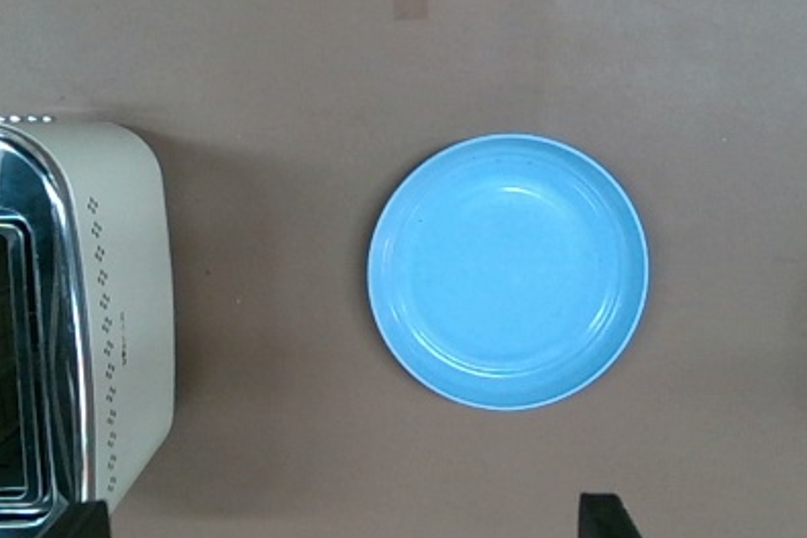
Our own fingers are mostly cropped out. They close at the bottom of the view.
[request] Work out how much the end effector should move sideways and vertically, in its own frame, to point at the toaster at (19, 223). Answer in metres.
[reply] 0.178 m to the left, 0.039 m up
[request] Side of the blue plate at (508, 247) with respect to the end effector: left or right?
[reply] right
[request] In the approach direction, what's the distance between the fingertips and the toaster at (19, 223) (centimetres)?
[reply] about 22.7 cm
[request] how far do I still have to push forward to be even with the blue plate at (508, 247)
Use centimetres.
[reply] about 40.8 cm
